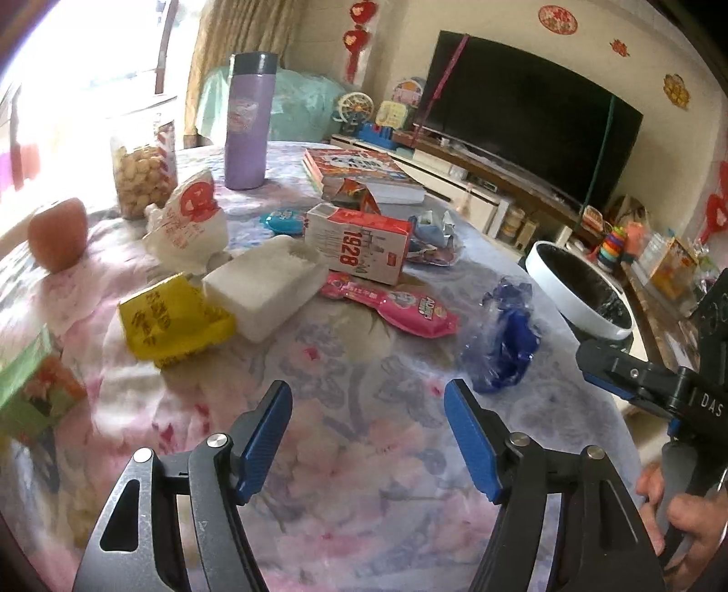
**Question:** Camera-to-point at [364, 262] range? [meters] Digits only.
**Answer:** 0.216

**Question:** Out of the point at [515, 126] and the point at [363, 515], which is closer in?
**Answer:** point at [363, 515]

**Question:** By what amount is the point at [155, 280] deeper than the point at [316, 416]? [meters] Digits only.
**Answer:** 0.035

**Question:** Find out if the point at [330, 302] is farther than 0.3 m from the camera
Yes or no?
**Answer:** no

**Question:** Depth of the point at [186, 144] from the viewer? [meters] Digits only.
**Answer:** 1.489

